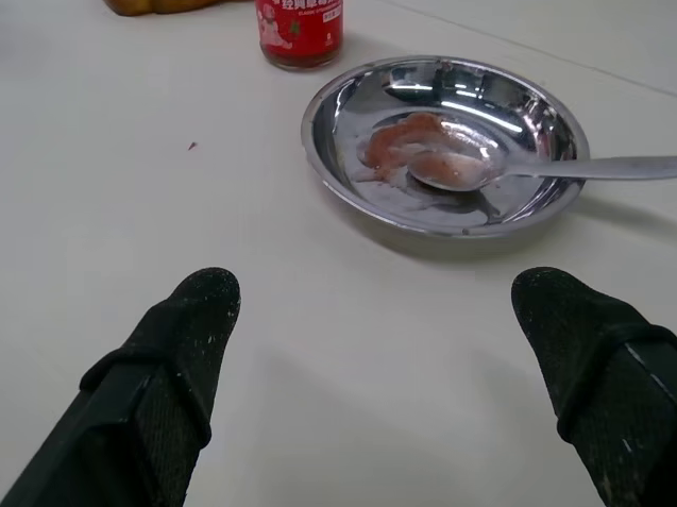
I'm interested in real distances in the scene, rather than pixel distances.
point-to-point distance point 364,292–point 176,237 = 9.4cm
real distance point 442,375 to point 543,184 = 11.7cm
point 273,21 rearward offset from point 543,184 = 5.5cm
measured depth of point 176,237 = 20.0cm
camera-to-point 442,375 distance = 15.4cm
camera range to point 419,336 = 16.7cm
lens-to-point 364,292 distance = 18.3cm
